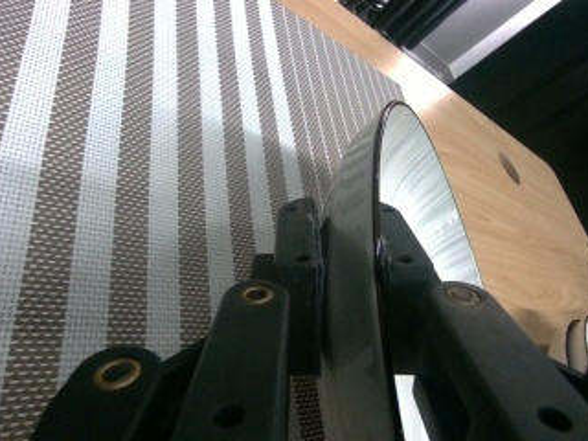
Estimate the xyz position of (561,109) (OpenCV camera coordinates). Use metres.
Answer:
(0.987, -0.410, 1.452)

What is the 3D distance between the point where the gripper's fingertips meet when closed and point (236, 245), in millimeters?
58

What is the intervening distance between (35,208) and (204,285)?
5.8cm

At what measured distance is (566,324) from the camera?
0.380 m

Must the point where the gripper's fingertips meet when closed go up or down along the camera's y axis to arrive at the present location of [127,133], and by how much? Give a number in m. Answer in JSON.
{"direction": "up", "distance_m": 0.041}

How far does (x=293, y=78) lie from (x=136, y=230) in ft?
0.507

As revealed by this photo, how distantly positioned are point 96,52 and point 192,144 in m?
0.051

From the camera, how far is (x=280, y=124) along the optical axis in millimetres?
218

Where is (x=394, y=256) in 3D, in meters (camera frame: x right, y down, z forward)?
(0.021, 0.008, 0.085)

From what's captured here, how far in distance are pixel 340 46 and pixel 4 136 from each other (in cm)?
26.1

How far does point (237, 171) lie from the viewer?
18.1cm

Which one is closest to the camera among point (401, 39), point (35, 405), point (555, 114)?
point (35, 405)

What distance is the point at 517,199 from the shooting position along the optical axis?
18.01 inches

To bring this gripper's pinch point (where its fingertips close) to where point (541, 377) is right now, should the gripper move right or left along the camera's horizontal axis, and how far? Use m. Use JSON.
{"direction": "right", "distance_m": 0.023}

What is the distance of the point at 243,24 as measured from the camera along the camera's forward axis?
0.783 feet

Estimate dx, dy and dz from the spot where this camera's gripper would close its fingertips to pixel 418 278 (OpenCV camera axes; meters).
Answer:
(0.014, 0.004, -0.036)

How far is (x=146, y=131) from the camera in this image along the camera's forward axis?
0.158 metres

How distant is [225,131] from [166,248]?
0.070 m

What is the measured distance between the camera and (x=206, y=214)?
0.520 feet

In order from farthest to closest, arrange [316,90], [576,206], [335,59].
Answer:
[576,206]
[335,59]
[316,90]

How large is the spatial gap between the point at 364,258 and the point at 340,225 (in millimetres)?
14

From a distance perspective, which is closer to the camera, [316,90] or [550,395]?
[550,395]

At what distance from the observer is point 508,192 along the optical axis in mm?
447

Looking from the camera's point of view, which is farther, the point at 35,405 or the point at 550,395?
the point at 35,405

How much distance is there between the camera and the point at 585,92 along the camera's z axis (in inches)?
54.88

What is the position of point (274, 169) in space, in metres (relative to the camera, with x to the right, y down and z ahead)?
(-0.009, -0.025, 0.198)
